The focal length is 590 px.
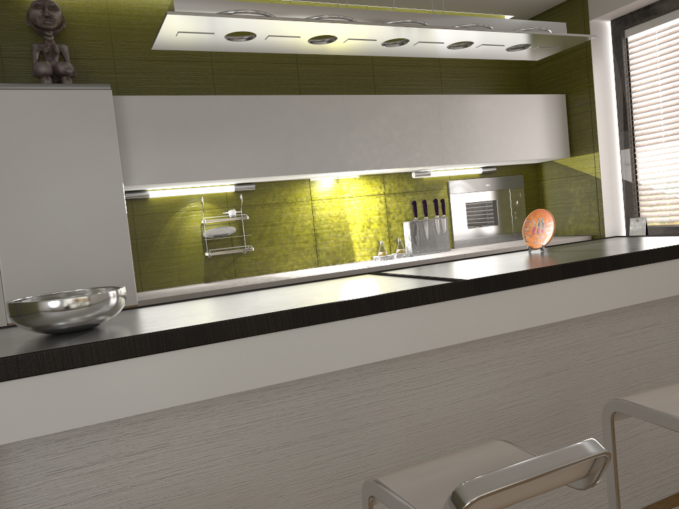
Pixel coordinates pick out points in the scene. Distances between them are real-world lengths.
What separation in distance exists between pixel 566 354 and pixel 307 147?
1.71 meters

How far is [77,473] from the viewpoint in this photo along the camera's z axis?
1584 millimetres

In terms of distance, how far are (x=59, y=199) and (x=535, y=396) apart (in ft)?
7.11

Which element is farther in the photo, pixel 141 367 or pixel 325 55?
pixel 325 55

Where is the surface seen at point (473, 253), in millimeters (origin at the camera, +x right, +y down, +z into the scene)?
(812, -6, 3556)

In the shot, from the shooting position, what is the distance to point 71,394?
1390mm

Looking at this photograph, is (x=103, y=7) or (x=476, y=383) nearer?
(x=476, y=383)

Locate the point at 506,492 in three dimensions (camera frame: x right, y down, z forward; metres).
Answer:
(0.33, 0.48, 1.17)

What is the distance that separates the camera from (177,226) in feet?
10.7

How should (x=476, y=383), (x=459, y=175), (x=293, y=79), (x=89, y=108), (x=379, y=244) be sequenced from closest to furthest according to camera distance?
(x=476, y=383) → (x=89, y=108) → (x=293, y=79) → (x=379, y=244) → (x=459, y=175)

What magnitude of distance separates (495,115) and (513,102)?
0.18 metres

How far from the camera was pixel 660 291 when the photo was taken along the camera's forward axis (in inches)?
89.1

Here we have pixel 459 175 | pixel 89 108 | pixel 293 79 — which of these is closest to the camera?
pixel 89 108

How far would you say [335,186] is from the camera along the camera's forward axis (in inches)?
145

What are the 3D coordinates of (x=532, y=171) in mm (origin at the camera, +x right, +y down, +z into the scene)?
(1423, -615, 4345)

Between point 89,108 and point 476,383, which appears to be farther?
point 89,108

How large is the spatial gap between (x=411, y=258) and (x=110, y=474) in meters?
2.29

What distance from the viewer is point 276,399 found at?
5.98 ft

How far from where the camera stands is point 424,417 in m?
2.05

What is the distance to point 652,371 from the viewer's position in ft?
8.37

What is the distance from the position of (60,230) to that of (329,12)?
152 cm

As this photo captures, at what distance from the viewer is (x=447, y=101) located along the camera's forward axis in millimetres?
3620

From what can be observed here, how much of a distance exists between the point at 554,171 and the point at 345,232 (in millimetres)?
1653
